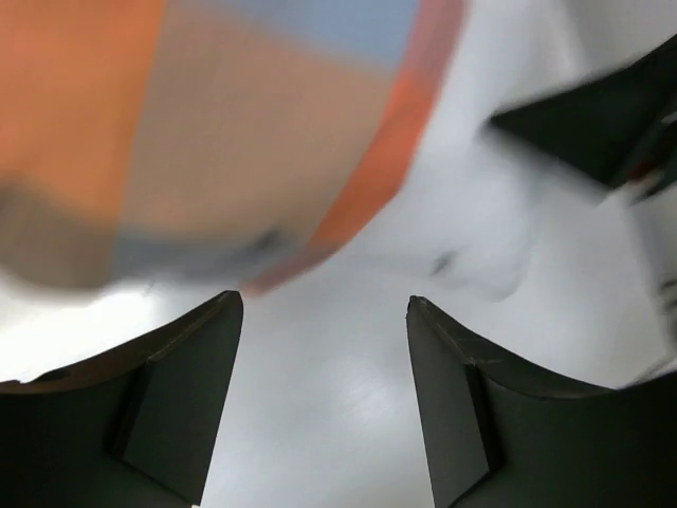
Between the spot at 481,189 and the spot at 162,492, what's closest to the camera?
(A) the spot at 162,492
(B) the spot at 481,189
A
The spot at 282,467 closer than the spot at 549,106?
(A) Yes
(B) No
B
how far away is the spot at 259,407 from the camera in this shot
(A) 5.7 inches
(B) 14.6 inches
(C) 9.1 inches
B
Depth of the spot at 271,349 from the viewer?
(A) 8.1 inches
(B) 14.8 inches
B
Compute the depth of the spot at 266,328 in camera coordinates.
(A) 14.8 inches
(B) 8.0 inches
A
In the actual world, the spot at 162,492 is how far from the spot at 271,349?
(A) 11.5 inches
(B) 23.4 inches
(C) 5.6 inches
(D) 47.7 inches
A
